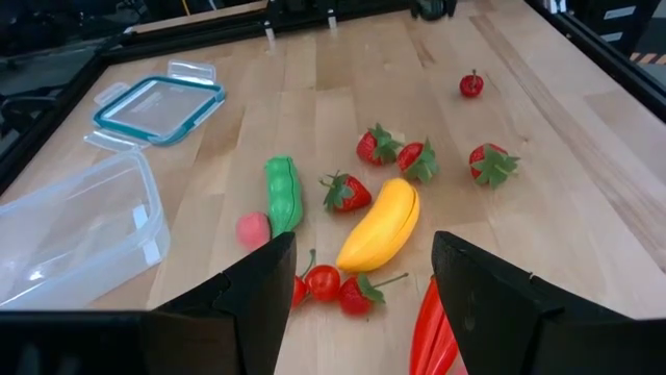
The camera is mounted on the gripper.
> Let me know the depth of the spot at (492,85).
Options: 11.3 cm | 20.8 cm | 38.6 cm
38.6 cm
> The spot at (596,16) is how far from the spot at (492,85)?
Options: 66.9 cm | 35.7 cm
35.7 cm
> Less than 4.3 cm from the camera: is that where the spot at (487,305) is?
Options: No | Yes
No
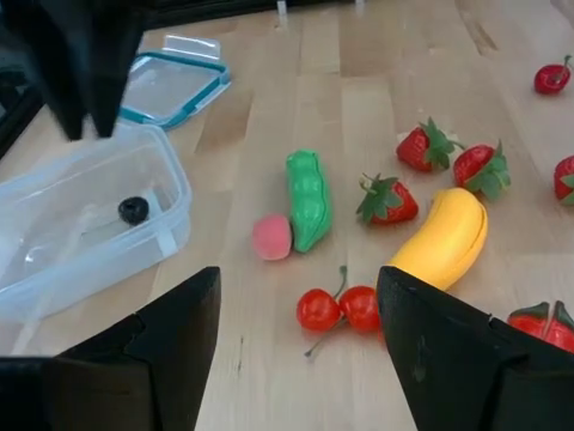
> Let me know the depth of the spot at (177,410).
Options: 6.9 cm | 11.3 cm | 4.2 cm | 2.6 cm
6.9 cm
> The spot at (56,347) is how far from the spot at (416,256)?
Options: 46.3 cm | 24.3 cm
24.3 cm
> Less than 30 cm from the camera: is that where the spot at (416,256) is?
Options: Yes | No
Yes
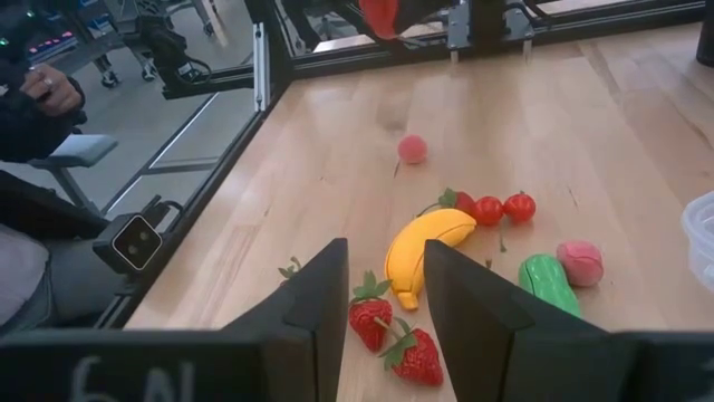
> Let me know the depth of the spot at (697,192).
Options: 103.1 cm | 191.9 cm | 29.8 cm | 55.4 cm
29.8 cm
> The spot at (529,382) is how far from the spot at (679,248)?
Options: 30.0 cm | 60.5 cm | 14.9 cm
30.0 cm
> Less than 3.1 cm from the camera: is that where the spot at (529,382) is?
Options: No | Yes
No
